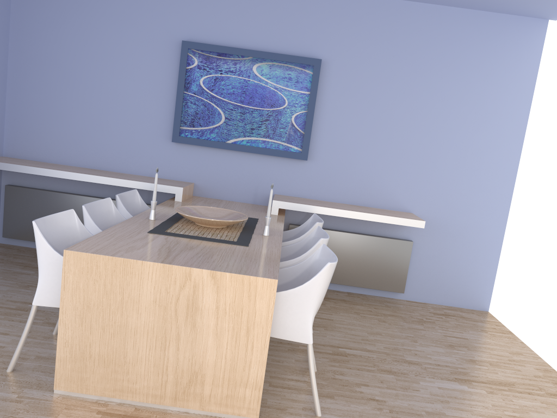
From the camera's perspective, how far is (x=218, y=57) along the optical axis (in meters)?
4.30

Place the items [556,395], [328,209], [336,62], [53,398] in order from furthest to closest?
[336,62] > [328,209] > [556,395] > [53,398]

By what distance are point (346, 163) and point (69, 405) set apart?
3038 millimetres

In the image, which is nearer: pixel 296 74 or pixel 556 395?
pixel 556 395

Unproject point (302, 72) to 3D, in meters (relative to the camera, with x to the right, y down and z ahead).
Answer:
(0.21, -1.21, 4.29)

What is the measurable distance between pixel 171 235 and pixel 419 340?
207 centimetres

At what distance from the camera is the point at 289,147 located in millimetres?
4389

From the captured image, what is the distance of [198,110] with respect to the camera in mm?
4368

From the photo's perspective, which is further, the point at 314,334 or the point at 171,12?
the point at 171,12

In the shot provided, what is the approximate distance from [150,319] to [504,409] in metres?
2.07

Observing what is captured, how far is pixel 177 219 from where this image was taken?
10.8 ft

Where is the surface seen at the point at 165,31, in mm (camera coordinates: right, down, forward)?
(-1016, -1599, 4343)

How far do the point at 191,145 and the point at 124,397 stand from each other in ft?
8.62

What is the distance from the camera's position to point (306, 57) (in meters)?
4.27

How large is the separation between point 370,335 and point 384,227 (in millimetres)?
1236

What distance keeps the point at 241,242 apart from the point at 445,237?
2.45 m

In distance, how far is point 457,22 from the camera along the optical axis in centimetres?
426

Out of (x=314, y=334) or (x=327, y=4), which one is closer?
(x=314, y=334)

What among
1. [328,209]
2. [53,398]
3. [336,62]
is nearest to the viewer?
[53,398]

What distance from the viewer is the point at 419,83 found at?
4.34m

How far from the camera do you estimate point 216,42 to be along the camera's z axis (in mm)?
4344

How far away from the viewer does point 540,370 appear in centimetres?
341

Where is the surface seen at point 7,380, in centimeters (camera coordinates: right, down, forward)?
(-134, 85, 239)
